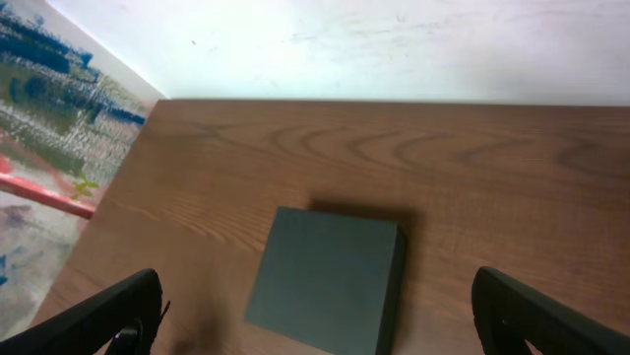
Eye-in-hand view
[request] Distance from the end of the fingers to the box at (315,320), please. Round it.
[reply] 15 inches.
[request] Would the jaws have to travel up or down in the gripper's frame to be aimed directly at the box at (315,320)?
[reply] Down.
